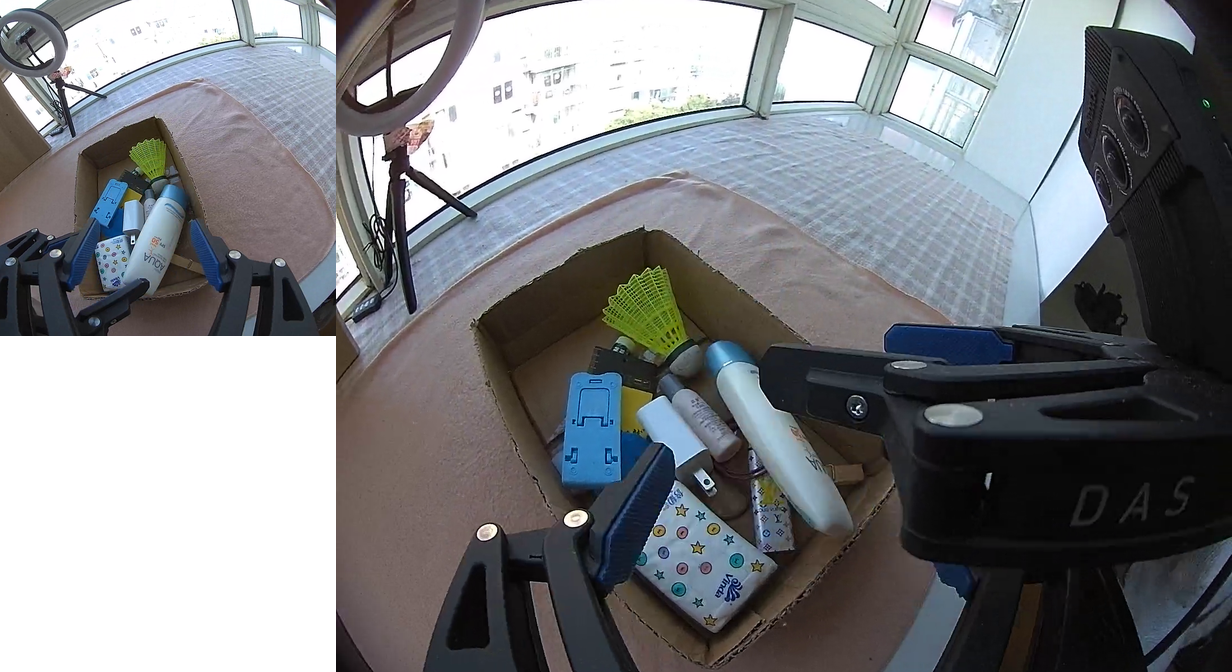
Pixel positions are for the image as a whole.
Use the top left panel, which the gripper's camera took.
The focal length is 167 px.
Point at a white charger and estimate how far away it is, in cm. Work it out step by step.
Position in the image: (133, 215)
Endpoints: (133, 245), (134, 200)
Size in pixels = √((134 − 133)² + (245 − 200)²) = 45 px
True size ≈ 6.3 cm
Distance from the camera = focal length × true size ÷ size in pixels = 167 × 6.3 ÷ 45 = 23.4 cm
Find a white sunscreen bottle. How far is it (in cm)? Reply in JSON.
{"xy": [160, 238], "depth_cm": 17.1}
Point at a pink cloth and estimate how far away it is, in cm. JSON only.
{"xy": [251, 165], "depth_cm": 23.3}
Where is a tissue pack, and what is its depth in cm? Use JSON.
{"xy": [112, 261], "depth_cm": 20.2}
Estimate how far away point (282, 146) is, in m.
0.22
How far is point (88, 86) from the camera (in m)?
0.56
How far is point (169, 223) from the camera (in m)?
0.19
